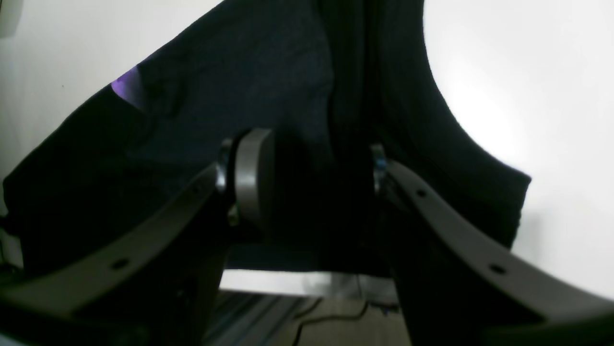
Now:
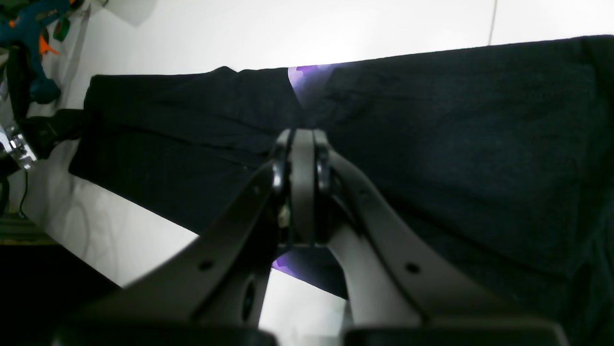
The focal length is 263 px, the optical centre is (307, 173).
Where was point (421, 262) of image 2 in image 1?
on the gripper
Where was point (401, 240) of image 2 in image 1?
on the gripper
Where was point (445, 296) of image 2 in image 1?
on the gripper
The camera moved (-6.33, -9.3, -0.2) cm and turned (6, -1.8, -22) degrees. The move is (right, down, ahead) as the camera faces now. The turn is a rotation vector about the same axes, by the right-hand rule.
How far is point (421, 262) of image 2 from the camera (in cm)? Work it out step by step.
Same point in image 1: it moves with the camera, so can't triangulate
Estimated depth ~ 6.0 cm
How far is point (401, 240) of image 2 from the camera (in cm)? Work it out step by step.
Same point in image 1: it moves with the camera, so can't triangulate
Estimated depth ~ 6.6 cm
